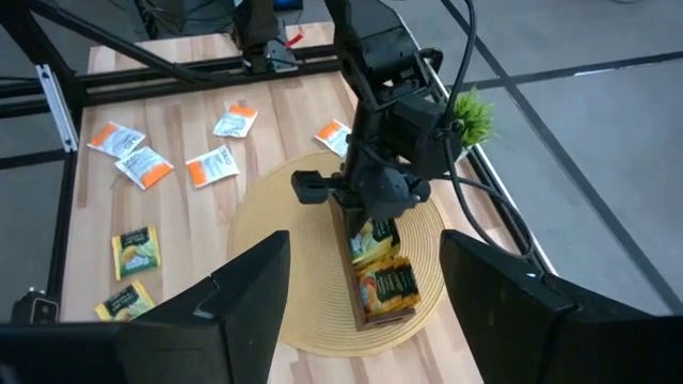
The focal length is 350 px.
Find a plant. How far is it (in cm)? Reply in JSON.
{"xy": [473, 111], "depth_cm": 56.5}
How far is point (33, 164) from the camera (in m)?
1.54
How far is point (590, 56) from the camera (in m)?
2.32
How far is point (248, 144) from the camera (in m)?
0.67
